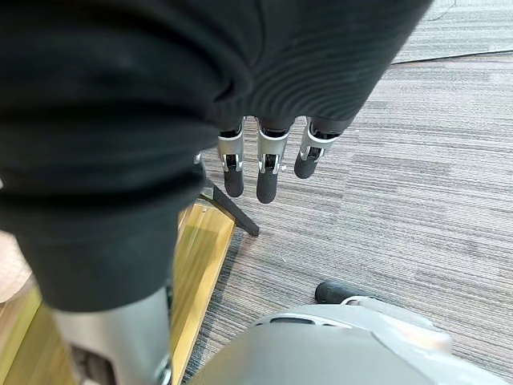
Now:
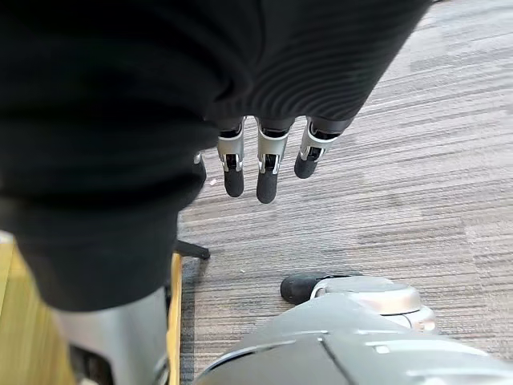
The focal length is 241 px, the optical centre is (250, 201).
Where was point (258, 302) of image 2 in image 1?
[289, 294]
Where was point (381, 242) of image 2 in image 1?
[441, 286]
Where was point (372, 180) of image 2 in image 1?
[454, 218]
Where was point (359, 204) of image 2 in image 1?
[430, 238]
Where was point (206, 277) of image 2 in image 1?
[248, 253]
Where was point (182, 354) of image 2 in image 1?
[206, 311]
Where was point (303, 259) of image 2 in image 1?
[348, 272]
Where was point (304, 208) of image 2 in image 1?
[368, 223]
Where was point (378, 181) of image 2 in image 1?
[461, 222]
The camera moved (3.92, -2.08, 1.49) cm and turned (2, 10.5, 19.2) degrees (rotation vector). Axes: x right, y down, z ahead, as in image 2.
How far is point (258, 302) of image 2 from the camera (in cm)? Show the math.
Same point in image 1: (289, 294)
Lens distortion: small
Corrected for the turn = (289, 294) rotated by (-2, -10.5, -19.2) degrees = (275, 291)
Parallax in x = 275 - 258 = 17 px
Pixels from centre = 275 - 250 = 25 px
Depth = (focal length · move right - pixels from centre · move ahead) / parallax = (241 · 3.92 - 25 · 1.49) / 17 = (944.72 - 37.25) / 17 = 907.47 / 17 = 53.4 cm
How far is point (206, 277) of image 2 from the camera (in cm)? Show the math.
Same point in image 1: (248, 253)
Lens distortion: small
Corrected for the turn = (248, 253) rotated by (-2, -10.5, -19.2) degrees = (223, 268)
Parallax in x = 223 - 206 = 17 px
Pixels from centre = 223 - 250 = -27 px
Depth = (focal length · move right - pixels from centre · move ahead) / parallax = (241 · 3.92 - (-27) · 1.49) / 17 = (944.72 - (-40.23)) / 17 = 984.95 / 17 = 57.9 cm
